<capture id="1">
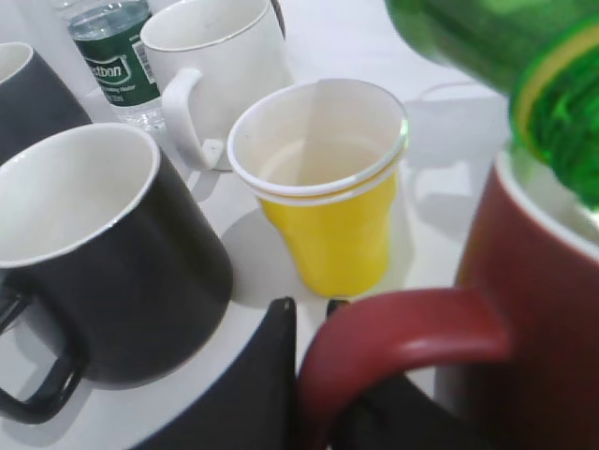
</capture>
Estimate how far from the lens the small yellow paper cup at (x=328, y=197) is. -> 6in.
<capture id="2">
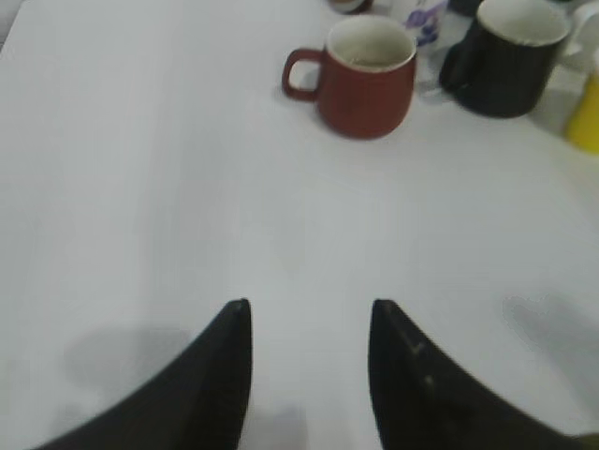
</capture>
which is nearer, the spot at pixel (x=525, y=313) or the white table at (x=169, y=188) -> The spot at pixel (x=525, y=313).
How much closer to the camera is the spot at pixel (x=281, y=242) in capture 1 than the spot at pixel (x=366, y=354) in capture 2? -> 2in.
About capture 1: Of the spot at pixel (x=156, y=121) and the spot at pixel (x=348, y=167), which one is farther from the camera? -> The spot at pixel (x=156, y=121).
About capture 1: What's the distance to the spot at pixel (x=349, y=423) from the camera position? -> 3in.
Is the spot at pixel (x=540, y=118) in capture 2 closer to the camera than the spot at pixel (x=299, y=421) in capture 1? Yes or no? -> No.
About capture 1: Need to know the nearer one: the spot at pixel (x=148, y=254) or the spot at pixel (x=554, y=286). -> The spot at pixel (x=554, y=286).
